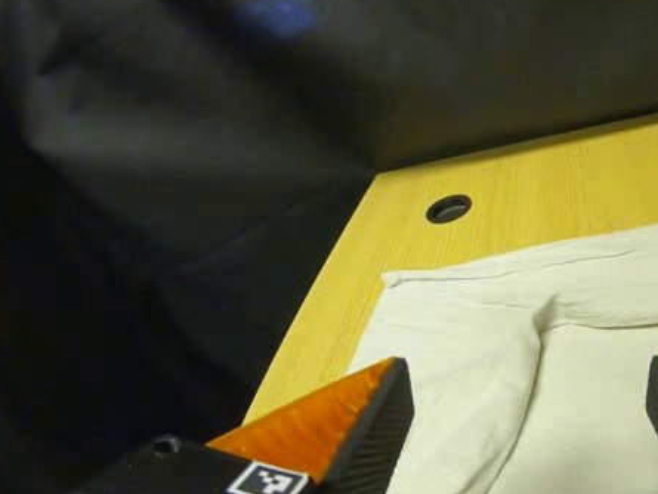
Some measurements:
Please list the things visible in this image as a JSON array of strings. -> ["wooden table", "round black cable grommet", "white cloth", "black sheeting", "black and orange gripper finger", "black and white square marker"]
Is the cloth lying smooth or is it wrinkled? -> The cloth is wrinkled, with visible folds across it.
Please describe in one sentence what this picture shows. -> The picture shows a light wooden table partly covered by a rumpled white cloth, with dark sheeting behind it and parts of a black and orange gripper at the lower edge.
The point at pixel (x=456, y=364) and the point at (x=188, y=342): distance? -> 58.0 centimeters
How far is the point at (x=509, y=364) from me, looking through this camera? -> 29.7 centimeters
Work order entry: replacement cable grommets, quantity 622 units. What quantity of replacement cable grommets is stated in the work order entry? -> The work order entry states a quantity of 622 units.
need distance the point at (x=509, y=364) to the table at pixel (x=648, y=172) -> 28.1 centimeters
